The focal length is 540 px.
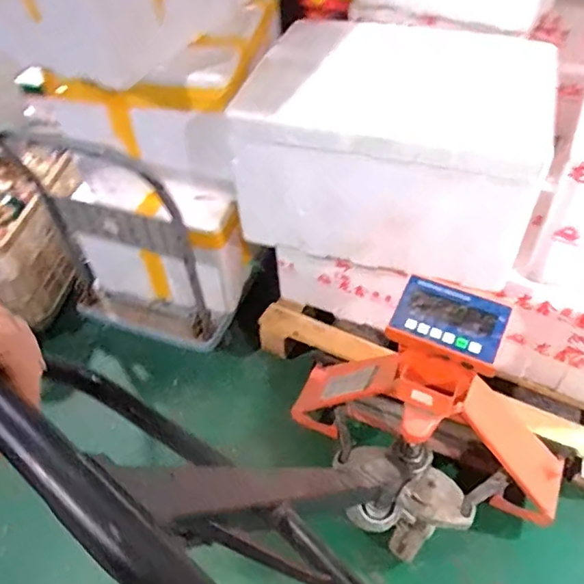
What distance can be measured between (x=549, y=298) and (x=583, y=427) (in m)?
0.437

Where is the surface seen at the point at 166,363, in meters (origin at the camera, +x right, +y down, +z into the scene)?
(-0.432, 0.246, 1.870)

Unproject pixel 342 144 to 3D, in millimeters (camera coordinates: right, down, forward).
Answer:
(98, -288, 1061)

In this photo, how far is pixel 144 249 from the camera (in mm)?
1620

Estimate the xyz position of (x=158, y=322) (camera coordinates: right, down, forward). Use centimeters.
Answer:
(-44.1, 10.1, 180.2)

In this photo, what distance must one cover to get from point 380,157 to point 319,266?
601 millimetres

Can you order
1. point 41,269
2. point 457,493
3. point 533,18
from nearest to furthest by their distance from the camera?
point 457,493
point 533,18
point 41,269

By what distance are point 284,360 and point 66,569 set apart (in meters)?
0.827

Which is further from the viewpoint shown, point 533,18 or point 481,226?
point 533,18

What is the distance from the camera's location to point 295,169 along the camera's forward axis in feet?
3.793

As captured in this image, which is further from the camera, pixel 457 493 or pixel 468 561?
pixel 468 561

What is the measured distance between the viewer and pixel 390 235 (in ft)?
4.044

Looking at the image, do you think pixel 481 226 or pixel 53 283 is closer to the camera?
pixel 481 226

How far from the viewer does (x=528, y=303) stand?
1280mm

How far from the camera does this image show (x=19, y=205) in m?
1.913

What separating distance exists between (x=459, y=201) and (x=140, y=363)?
1.278m

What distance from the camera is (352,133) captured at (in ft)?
3.417

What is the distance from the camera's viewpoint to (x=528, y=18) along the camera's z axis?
1350 millimetres

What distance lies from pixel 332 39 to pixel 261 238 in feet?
2.185

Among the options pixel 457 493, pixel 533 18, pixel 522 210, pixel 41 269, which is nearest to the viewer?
pixel 522 210

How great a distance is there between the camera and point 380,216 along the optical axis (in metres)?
1.203

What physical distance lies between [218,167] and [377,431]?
0.818m

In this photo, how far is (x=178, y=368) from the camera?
1.860m
